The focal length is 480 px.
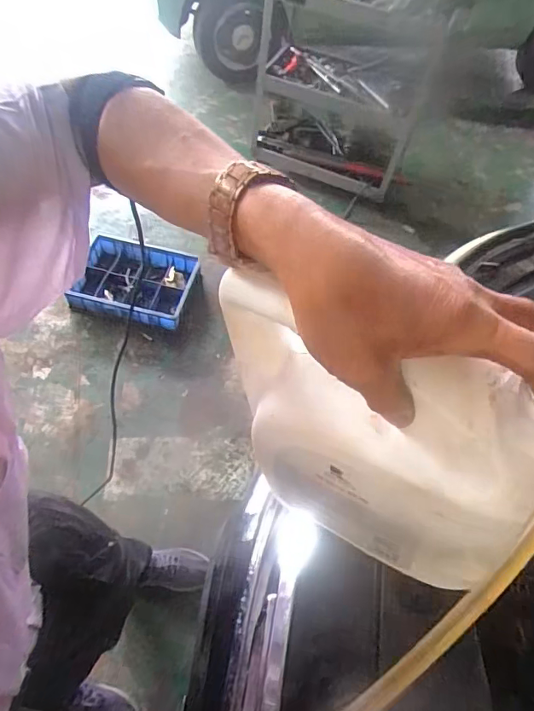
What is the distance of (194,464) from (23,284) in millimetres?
1209

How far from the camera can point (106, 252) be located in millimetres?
1799

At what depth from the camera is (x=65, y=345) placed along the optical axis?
1.660 m

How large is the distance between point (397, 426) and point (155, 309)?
1506 millimetres

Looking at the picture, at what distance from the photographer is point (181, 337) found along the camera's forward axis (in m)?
1.698

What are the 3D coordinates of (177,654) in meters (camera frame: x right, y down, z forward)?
(-0.215, 0.722, 1.154)

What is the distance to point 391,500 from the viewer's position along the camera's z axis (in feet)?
0.962

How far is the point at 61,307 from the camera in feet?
5.577

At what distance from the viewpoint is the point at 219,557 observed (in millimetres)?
1311

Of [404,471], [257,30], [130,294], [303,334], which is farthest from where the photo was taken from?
[257,30]

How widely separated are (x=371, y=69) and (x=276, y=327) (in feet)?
6.767

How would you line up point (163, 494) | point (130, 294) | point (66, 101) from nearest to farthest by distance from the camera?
point (66, 101)
point (163, 494)
point (130, 294)

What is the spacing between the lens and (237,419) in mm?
1567

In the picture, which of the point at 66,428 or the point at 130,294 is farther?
the point at 130,294

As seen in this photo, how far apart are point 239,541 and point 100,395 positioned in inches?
25.74

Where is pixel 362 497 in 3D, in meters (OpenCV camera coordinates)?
(0.063, 0.094, 0.318)

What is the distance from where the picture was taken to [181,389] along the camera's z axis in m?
1.614

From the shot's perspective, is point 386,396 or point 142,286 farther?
point 142,286

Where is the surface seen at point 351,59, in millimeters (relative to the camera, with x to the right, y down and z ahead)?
(348, -1214, 1955)

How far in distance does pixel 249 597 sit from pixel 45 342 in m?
1.348

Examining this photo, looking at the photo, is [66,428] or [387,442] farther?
[66,428]

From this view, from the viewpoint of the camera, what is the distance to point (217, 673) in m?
1.127

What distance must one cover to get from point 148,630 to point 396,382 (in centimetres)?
121.5
